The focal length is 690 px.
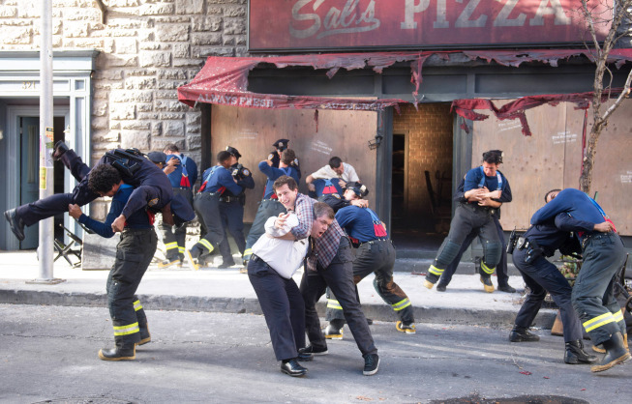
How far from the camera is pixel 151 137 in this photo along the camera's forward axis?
1143 centimetres

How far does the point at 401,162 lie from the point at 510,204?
22.3 ft

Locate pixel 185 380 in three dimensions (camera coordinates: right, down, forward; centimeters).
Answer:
(-105, 143, 553)

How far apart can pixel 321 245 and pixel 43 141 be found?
190 inches

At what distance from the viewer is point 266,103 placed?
10.1m

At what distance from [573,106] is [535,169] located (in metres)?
1.06

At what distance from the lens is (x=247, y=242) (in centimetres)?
992

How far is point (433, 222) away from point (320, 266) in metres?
10.4

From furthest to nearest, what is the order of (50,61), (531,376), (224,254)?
(224,254), (50,61), (531,376)

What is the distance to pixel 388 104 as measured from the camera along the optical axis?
10008 mm

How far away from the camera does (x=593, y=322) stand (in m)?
5.82

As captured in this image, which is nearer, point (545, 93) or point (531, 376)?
point (531, 376)

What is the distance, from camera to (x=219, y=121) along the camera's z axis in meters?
11.2

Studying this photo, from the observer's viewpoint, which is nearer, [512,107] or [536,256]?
[536,256]

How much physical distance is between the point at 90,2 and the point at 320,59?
406 cm

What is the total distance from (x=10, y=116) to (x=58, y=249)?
3.11 meters

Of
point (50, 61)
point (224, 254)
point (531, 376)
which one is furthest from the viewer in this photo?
point (224, 254)

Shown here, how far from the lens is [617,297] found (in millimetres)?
7125

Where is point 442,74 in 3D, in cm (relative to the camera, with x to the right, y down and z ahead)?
(194, -194, 1054)

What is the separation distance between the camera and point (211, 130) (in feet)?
37.0

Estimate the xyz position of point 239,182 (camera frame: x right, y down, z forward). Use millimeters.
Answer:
(-1160, -301, 10477)

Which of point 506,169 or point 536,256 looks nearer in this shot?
point 536,256

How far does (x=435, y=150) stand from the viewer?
55.1 ft
